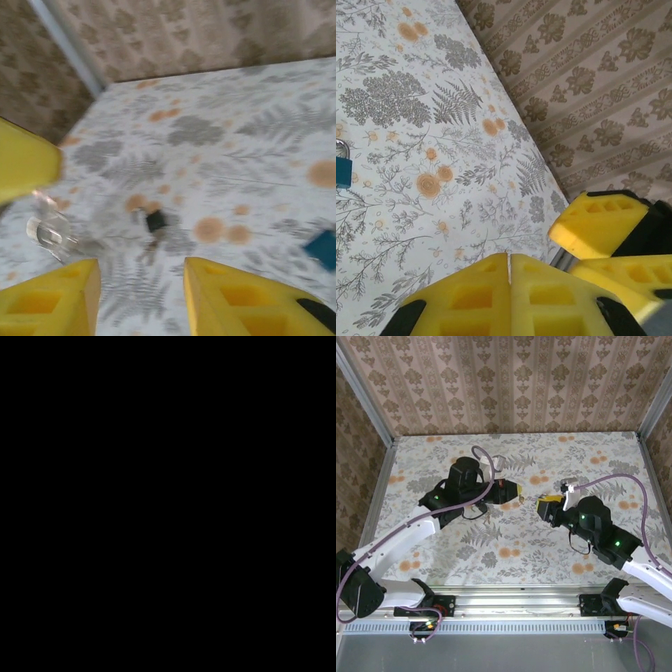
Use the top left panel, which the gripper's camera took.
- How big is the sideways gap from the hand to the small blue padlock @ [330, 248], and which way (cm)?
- Right: 20.6 centimeters
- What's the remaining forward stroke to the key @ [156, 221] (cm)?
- 27.9 centimeters
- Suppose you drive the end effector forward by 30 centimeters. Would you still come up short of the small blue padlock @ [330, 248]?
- No
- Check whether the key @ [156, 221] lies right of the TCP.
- Yes
